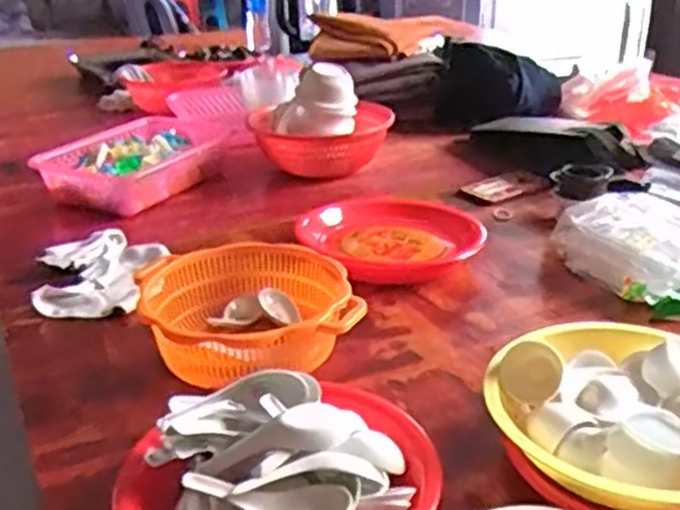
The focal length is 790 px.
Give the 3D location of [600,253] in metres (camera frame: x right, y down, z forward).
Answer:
(0.340, -0.002, 1.017)

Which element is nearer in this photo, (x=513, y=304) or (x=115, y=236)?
(x=513, y=304)

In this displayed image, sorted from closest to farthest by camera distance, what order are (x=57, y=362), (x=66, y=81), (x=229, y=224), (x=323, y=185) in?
(x=57, y=362)
(x=229, y=224)
(x=323, y=185)
(x=66, y=81)

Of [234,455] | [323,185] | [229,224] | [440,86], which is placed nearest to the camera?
[234,455]

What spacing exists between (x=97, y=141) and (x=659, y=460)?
3.693ft

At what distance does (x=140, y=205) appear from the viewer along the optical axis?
4.286 ft

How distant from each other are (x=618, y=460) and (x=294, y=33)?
2.011 metres

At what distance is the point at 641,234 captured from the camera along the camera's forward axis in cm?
101.0

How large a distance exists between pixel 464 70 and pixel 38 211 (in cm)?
87.2

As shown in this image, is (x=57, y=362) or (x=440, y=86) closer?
(x=57, y=362)

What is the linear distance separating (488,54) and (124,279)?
94.5 centimetres

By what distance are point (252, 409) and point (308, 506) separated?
0.102 metres

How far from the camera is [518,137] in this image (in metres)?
1.523

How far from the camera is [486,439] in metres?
0.752

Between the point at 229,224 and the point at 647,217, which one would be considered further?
the point at 229,224

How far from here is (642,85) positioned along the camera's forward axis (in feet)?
5.490

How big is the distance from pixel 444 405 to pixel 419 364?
0.069 meters

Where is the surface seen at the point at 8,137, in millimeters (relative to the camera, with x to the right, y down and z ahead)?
(-728, -260, 1786)

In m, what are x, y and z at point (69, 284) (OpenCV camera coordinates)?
(-0.348, 0.038, 1.045)

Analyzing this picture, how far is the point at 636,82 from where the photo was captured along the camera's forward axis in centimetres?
167.6

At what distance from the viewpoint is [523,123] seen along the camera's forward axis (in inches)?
59.52

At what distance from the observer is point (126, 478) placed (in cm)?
68.1

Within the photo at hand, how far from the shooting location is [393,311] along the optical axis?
0.954m
